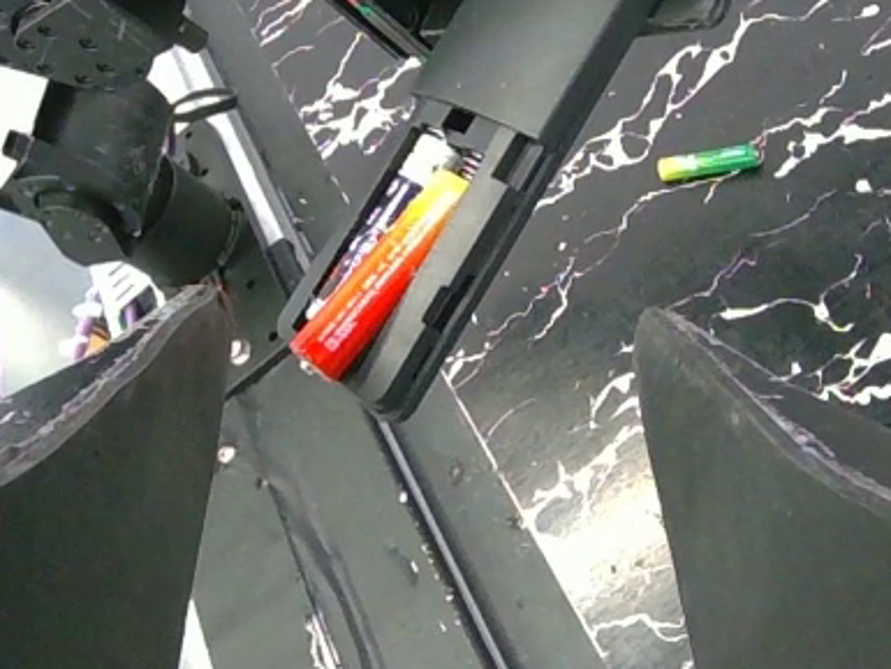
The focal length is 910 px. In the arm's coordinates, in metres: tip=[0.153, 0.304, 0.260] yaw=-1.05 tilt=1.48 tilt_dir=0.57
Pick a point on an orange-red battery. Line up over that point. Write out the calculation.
Orange-red battery: pixel (362, 304)
Where the gripper would land: (450, 360)
Gap right in the image ≈ -0.012 m
Gap up in the image ≈ 0.009 m
Image right, in the arm's axes = (cos(yaw), sin(yaw)) = (cos(-1.05), sin(-1.05)) = (0.498, -0.867)
Image up, in the arm's axes = (-sin(yaw), cos(yaw)) = (0.867, 0.498)
Move = gap right × image right + gap up × image up = -0.012 × (0.498, -0.867) + 0.009 × (0.867, 0.498) = (0.002, 0.015) m
New position = tip + move = (0.153, 0.304) + (0.002, 0.015) = (0.155, 0.319) m
Distance to move = √(0.002² + 0.015²) = 0.015 m
Lined up already (within 0.02 m)? 0.015 < 0.02, so yes
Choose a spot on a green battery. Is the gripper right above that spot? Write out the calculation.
Green battery: pixel (695, 165)
Where the gripper would land: (450, 360)
Gap right in the image ≈ 0.015 m
Gap up in the image ≈ 0.181 m
Image right, in the arm's axes = (cos(yaw), sin(yaw)) = (cos(-1.05), sin(-1.05)) = (0.498, -0.867)
Image up, in the arm's axes = (-sin(yaw), cos(yaw)) = (0.867, 0.498)
Move = gap right × image right + gap up × image up = 0.015 × (0.498, -0.867) + 0.181 × (0.867, 0.498) = (0.164, 0.077) m
New position = tip + move = (0.153, 0.304) + (0.164, 0.077) = (0.317, 0.381) m
Distance to move = √(0.164² + 0.077²) = 0.181 m
Lined up (within 0.02 m)? 0.181 ≥ 0.02, so no
